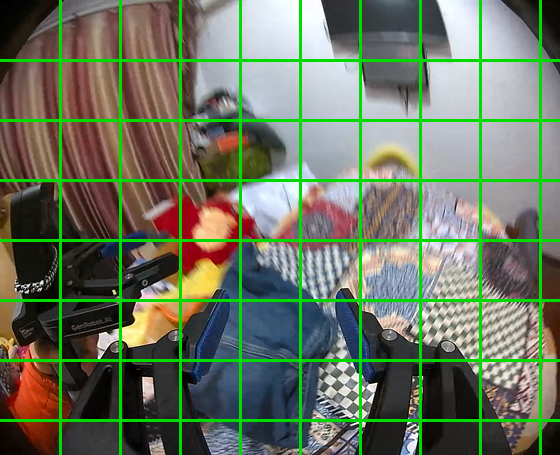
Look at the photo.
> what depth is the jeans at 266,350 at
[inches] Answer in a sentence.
The range from the camera to the jeans at 266,350 is 10.8 inches.
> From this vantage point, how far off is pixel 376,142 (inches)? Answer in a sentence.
Pixel 376,142 sits 49.2 inches from the camera.
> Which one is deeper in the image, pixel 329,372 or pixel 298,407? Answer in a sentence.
Given pixel 298,407 and pixel 329,372, the farther one from the lens is pixel 329,372.
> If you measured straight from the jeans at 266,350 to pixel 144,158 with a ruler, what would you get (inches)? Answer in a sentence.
Going straight from the jeans at 266,350 to pixel 144,158 covers 67.0 inches.
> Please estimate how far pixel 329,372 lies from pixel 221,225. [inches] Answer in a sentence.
A straight line from pixel 329,372 to pixel 221,225 would be 20.3 inches long.
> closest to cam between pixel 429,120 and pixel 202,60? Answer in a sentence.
The nearer to the camera, of pixel 429,120 and pixel 202,60, is pixel 429,120.
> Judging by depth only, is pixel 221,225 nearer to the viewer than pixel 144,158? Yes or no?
yes
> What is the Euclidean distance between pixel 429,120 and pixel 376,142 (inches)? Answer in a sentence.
Going straight from pixel 429,120 to pixel 376,142 covers 16.3 inches.
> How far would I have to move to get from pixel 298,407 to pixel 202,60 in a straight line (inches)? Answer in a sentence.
Measured point to point, pixel 298,407 and pixel 202,60 are 97.5 inches apart.
